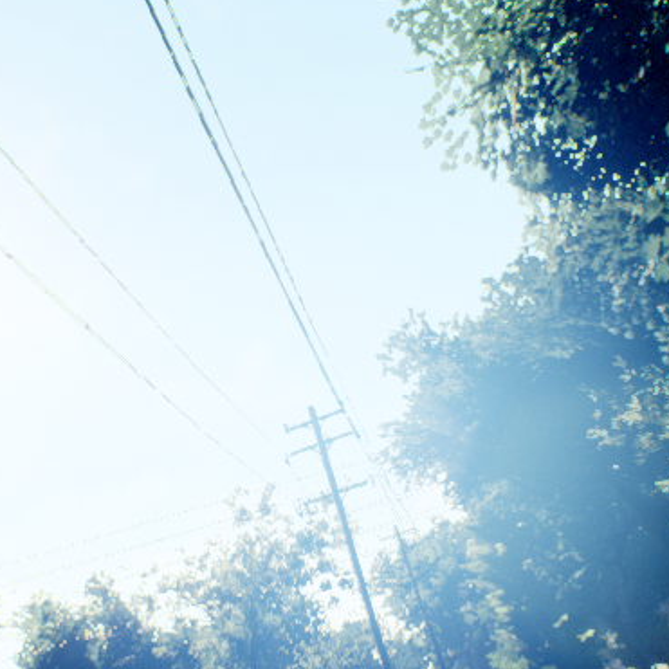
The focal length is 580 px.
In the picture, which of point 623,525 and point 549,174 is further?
point 623,525

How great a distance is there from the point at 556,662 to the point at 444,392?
94.0ft

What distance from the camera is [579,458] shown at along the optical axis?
1773 inches

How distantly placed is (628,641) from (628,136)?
66.4m

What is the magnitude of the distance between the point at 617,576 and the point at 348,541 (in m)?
64.1

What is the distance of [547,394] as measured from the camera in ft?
150

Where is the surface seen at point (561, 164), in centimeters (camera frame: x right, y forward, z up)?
(859, 2358, 616)

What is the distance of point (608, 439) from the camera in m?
33.0

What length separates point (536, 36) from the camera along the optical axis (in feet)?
68.2

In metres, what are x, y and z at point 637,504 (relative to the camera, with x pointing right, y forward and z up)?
(24.10, 45.89, -13.93)

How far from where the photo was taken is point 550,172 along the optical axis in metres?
24.2

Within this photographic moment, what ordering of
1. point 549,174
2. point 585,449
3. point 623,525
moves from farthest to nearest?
1. point 623,525
2. point 585,449
3. point 549,174

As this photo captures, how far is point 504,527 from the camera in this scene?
60.5 m

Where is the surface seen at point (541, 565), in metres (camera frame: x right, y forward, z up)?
(20.08, 54.51, -22.80)

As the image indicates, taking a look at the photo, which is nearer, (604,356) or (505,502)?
(604,356)

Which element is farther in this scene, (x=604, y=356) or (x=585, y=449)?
(x=585, y=449)

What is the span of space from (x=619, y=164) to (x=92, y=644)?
65.2 meters

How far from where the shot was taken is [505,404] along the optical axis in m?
45.5

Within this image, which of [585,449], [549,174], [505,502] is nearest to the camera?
[549,174]

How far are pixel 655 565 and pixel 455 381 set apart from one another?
34.2 metres

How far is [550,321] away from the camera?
26005mm

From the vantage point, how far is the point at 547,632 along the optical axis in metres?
54.1

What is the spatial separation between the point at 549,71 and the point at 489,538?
5104 cm
